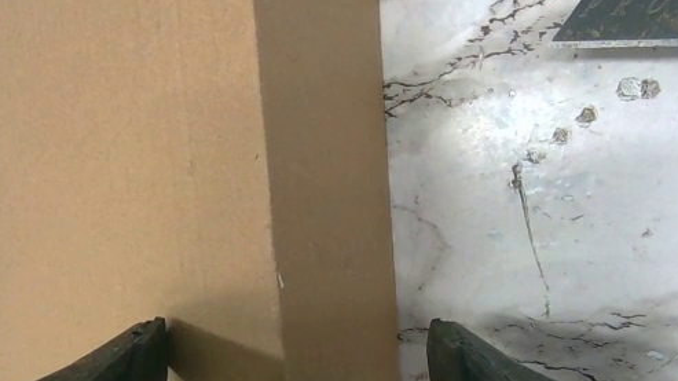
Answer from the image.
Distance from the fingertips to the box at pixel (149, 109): seven centimetres.
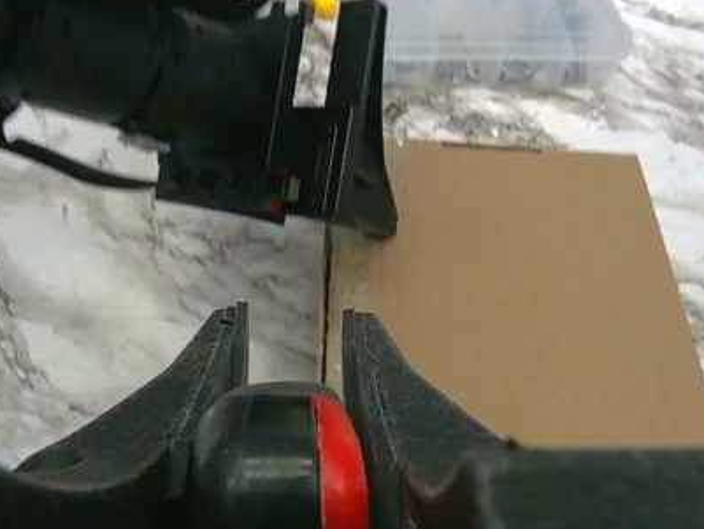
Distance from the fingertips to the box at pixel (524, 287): twenty-three centimetres.
